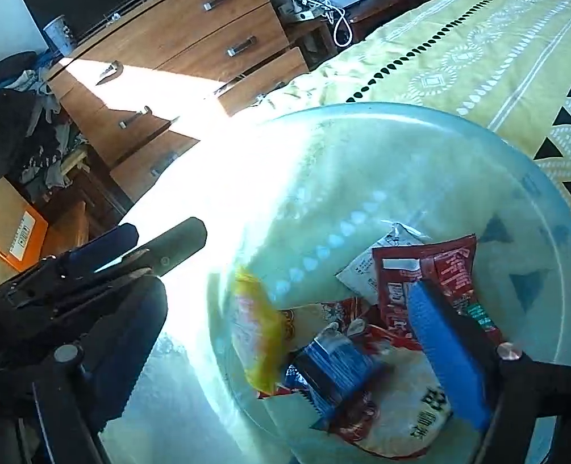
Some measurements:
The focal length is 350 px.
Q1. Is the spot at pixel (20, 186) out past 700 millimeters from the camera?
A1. Yes

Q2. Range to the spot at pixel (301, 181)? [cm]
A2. I'd estimate 42.5 centimeters.

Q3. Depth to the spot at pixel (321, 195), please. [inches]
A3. It's 15.9 inches away.

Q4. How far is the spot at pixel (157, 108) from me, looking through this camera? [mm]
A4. Its depth is about 1011 millimeters.

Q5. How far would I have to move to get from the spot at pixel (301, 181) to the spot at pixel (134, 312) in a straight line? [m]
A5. Just about 0.347 meters.

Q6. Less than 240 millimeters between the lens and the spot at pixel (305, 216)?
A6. No

